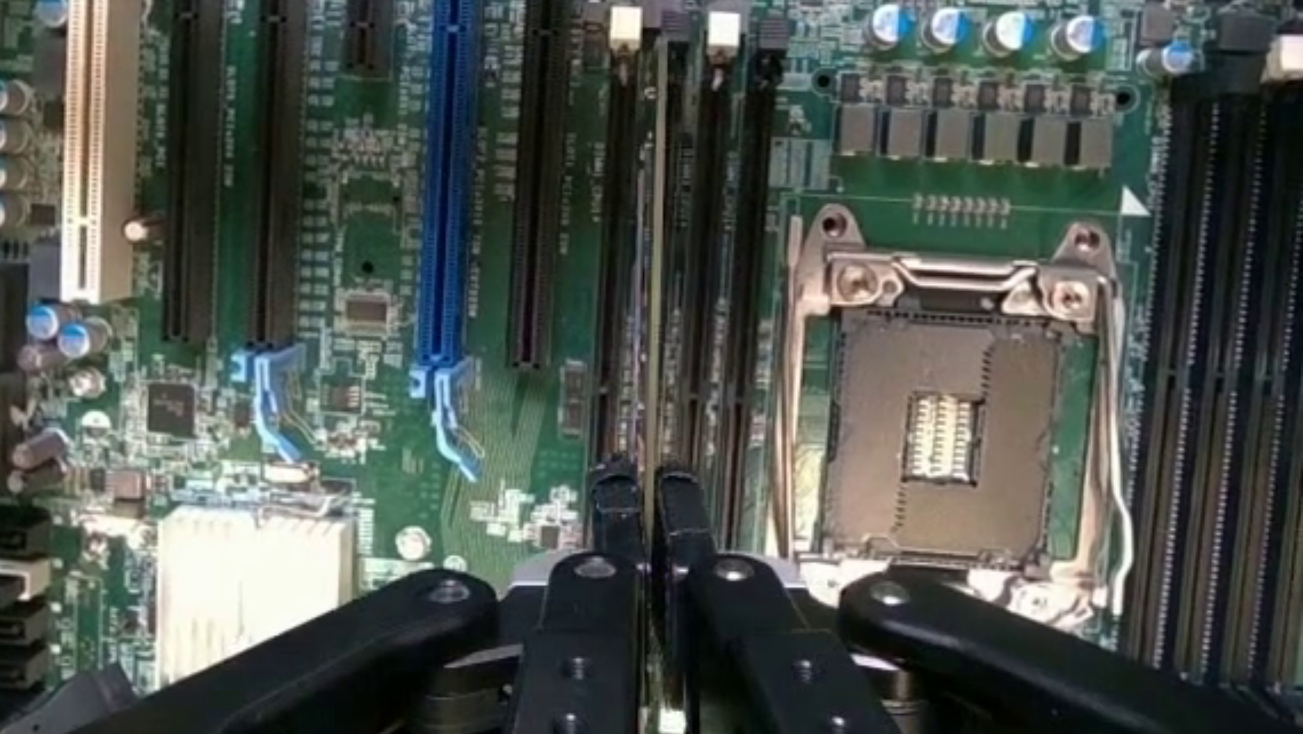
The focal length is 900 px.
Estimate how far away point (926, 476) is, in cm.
20.6
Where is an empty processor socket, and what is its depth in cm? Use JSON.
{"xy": [954, 417], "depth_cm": 20.5}
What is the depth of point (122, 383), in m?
0.219
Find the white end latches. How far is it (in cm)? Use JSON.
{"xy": [721, 28], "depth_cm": 18.6}
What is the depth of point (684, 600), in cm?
11.2
